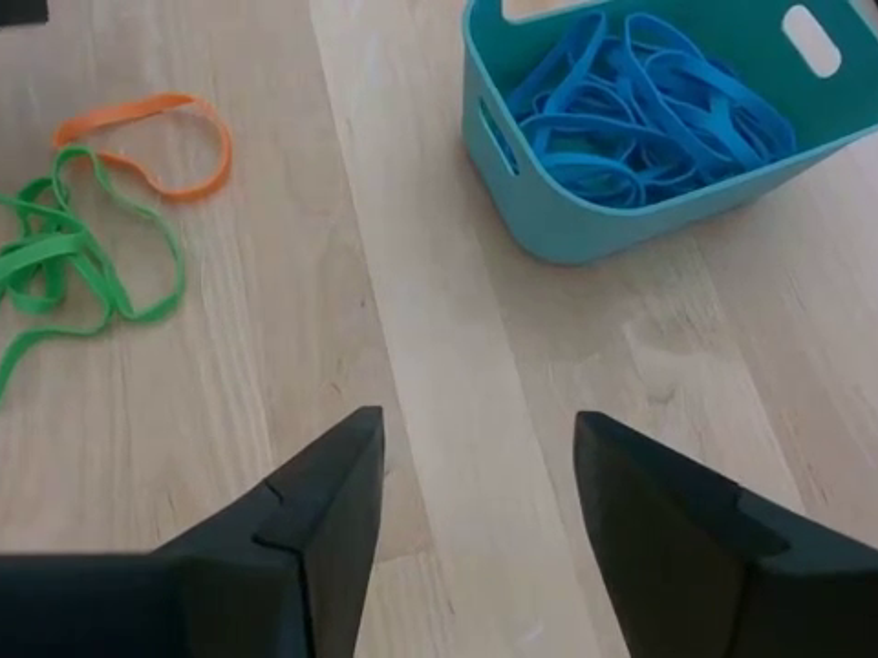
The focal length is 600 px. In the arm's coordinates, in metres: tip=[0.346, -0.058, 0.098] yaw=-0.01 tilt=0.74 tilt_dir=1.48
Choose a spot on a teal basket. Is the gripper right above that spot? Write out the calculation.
Teal basket: pixel (838, 106)
Where the gripper would land: (435, 496)
Gap right in the image: about 0.159 m
Gap up in the image: about 0.150 m
Image right, in the arm's axes = (cos(yaw), sin(yaw)) = (cos(-0.01), sin(-0.01)) = (1.000, -0.010)
Image up, in the arm's axes = (-sin(yaw), cos(yaw)) = (0.010, 1.000)
Move = gap right * image right + gap up * image up = 0.159 * (1.000, -0.010) + 0.150 * (0.010, 1.000) = (0.161, 0.148) m
Goal = tip + move = (0.346, -0.058) + (0.161, 0.148) = (0.507, 0.090) m
Length of the move = sqrt(0.161^2 + 0.148^2) = 0.219 m
Lined up (within 0.02 m)? 0.219 >= 0.02, so no
